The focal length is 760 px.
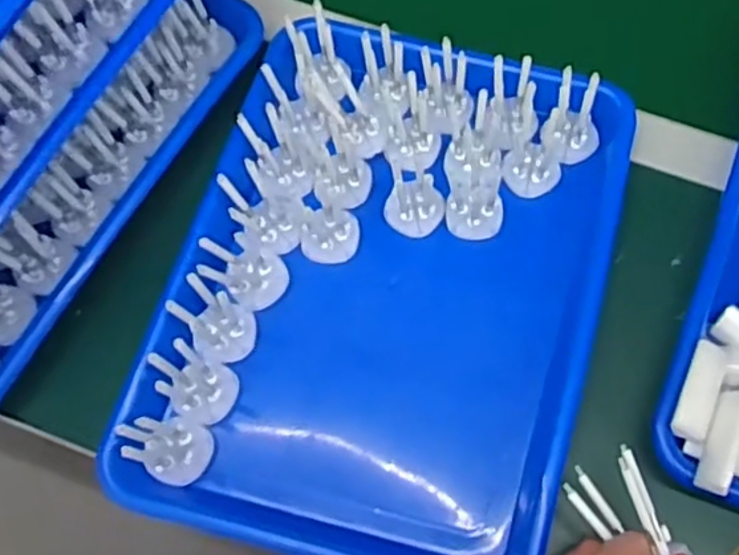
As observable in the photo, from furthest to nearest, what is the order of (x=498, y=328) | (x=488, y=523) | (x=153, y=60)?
(x=153, y=60) → (x=498, y=328) → (x=488, y=523)

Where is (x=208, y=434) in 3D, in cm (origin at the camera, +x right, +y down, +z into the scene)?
(-9.1, 9.1, 45.1)

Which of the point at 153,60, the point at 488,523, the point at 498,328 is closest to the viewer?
the point at 488,523

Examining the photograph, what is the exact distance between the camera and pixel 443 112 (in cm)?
49.1

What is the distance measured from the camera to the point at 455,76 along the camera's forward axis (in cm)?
48.5

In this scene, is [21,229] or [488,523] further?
[21,229]

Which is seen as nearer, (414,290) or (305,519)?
(305,519)

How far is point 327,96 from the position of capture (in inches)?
19.47

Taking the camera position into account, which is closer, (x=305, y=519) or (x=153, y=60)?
(x=305, y=519)

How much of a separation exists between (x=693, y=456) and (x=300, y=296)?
0.824 ft

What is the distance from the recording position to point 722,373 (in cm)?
41.0

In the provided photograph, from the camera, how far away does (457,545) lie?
1.371 ft

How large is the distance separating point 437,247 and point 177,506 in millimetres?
214

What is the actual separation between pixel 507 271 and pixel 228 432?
0.19m

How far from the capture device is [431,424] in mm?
454

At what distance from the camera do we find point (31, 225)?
488mm

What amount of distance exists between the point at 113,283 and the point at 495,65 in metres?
0.28

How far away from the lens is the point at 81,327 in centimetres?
50.8

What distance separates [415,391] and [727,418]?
7.15 inches

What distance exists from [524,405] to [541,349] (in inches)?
1.38

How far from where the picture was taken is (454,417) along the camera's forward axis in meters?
0.45

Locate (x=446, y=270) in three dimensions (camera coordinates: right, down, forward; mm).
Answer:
(49, -5, 482)

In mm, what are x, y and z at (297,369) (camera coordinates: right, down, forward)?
(-43, 57, 474)
